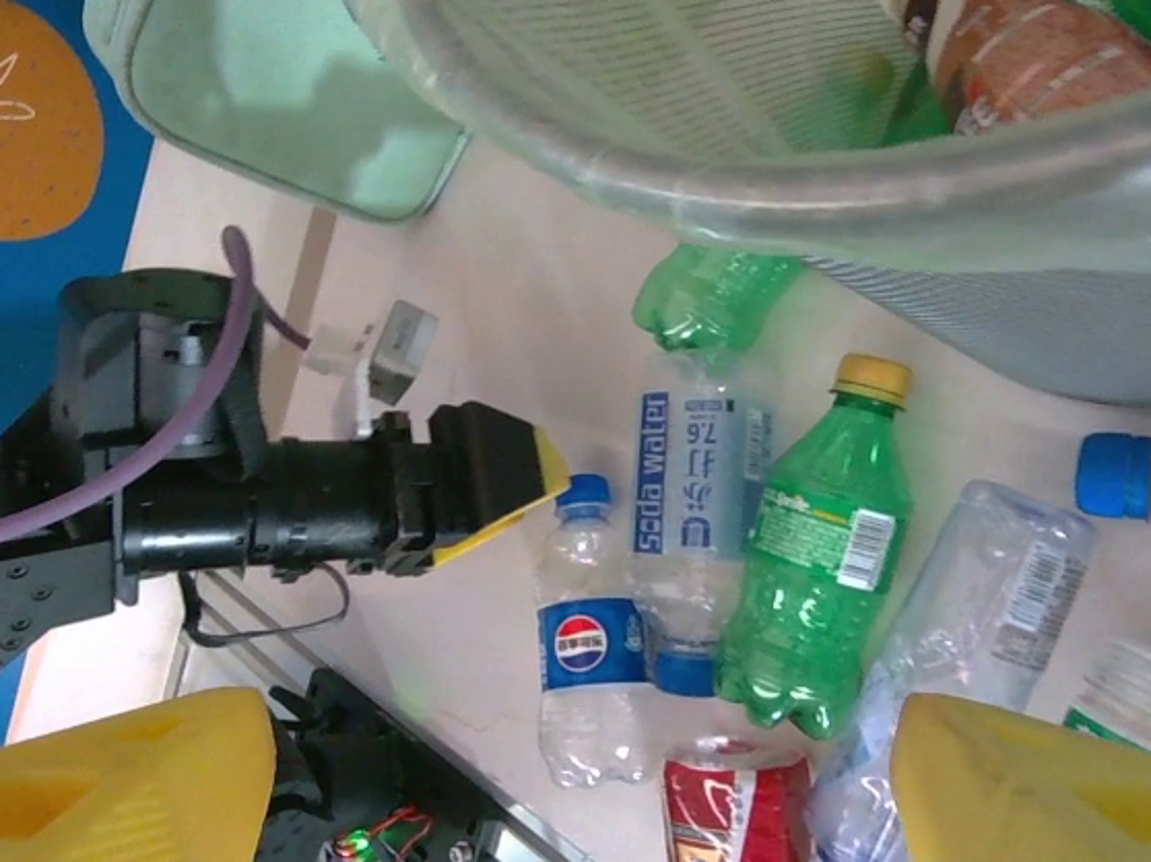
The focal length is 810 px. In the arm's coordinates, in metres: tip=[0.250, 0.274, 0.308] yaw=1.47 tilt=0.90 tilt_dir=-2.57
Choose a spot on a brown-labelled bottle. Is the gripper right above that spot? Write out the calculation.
Brown-labelled bottle: pixel (1011, 50)
Going straight down, the gripper lands at: (1011, 644)
Offset right in the image ≈ 0.029 m
Offset up in the image ≈ 0.184 m
Image right, in the arm's axes = (cos(yaw), sin(yaw)) = (cos(1.47), sin(1.47)) = (0.101, 0.995)
Image up, in the arm's axes = (-sin(yaw), cos(yaw)) = (-0.995, 0.101)
Move = offset right × image right + offset up × image up = 0.029 × (0.101, 0.995) + 0.184 × (-0.995, 0.101) = (-0.180, 0.047) m
New position = tip + move = (0.250, 0.274) + (-0.180, 0.047) = (0.070, 0.321) m
Length of the move = √((-0.180)² + 0.047²) = 0.186 m
Lined up (within 0.02 m)? 0.186 ≥ 0.02, so no
